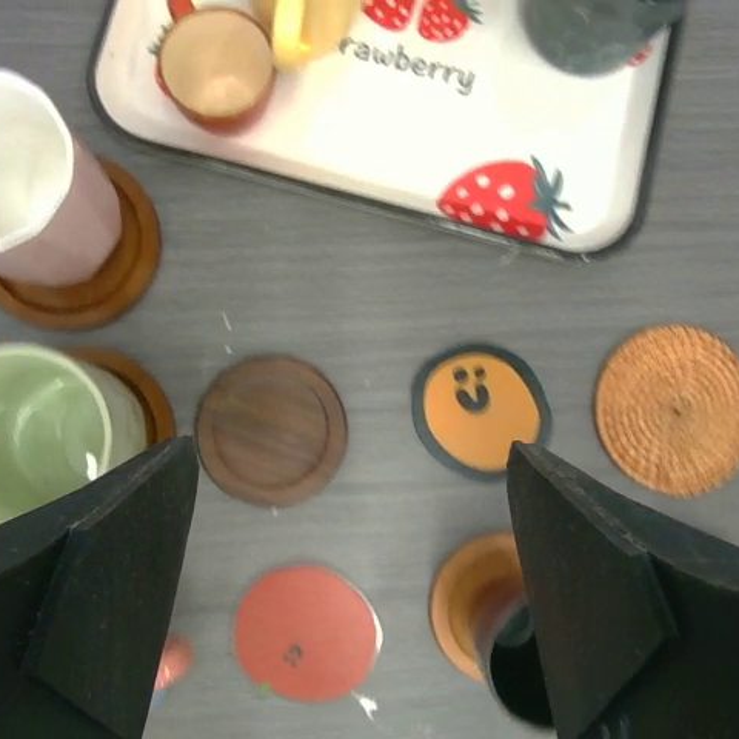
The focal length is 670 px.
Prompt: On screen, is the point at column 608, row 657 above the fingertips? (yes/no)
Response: No.

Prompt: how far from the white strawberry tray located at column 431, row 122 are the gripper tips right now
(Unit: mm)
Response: Roughly 331 mm.

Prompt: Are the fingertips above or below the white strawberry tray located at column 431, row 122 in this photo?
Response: Below.

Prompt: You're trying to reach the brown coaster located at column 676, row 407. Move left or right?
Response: Right.

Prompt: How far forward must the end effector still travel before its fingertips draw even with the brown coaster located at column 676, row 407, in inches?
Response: Roughly 6.7 in.

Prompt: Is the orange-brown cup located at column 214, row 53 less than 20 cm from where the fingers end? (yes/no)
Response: No.

